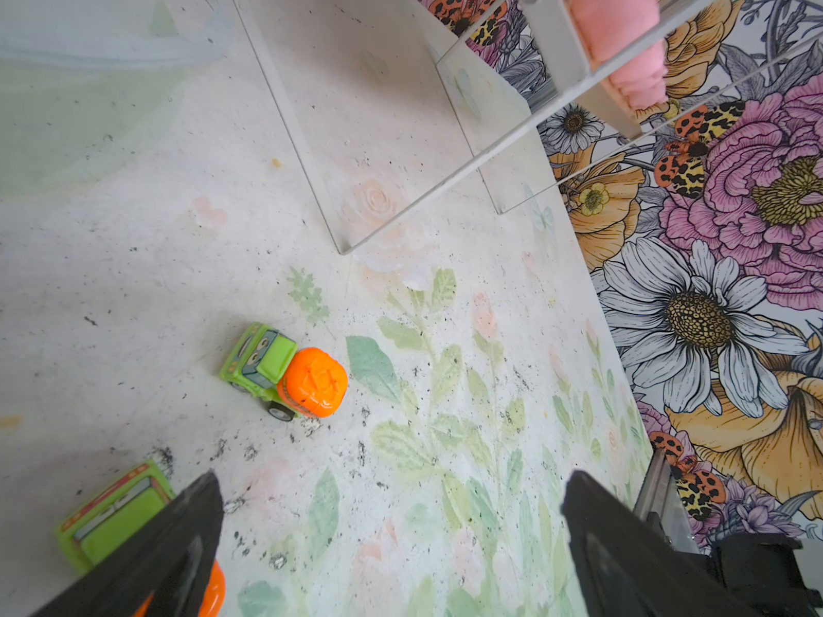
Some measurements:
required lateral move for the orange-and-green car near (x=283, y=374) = Left
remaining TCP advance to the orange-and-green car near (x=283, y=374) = 6 centimetres
